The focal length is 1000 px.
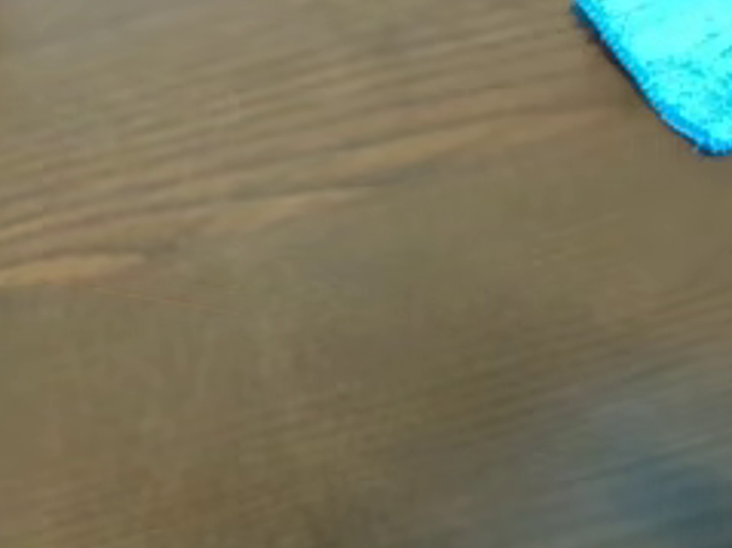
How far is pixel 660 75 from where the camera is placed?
309mm

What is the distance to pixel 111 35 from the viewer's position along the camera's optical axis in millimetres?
417

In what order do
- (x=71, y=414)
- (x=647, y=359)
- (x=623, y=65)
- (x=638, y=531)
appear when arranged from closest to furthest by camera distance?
(x=638, y=531) → (x=647, y=359) → (x=71, y=414) → (x=623, y=65)

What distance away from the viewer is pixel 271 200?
32.9 centimetres

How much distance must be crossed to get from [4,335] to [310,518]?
126 millimetres

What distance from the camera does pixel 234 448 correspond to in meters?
0.27

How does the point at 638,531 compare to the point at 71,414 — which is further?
the point at 71,414

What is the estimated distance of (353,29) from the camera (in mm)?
381

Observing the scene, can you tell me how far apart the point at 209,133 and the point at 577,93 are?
130mm

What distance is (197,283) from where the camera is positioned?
31.1 centimetres

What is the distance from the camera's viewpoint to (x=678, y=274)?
270 millimetres

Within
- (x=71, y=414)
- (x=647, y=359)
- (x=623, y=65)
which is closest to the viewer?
(x=647, y=359)

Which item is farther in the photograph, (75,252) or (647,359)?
(75,252)

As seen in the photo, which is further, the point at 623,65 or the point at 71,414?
the point at 623,65

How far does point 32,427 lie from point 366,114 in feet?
0.48

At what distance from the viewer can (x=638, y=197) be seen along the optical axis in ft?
0.95

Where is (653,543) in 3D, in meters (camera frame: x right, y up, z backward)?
(0.066, -0.061, -0.223)

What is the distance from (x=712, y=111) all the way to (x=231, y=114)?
168mm

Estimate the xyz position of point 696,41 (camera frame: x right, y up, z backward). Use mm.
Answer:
(107, 75, -312)

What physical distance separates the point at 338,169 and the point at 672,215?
110 millimetres

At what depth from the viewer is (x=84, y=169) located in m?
0.36

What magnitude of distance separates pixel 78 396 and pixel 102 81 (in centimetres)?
15.3

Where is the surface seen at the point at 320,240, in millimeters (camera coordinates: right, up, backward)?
(-13, 11, -311)
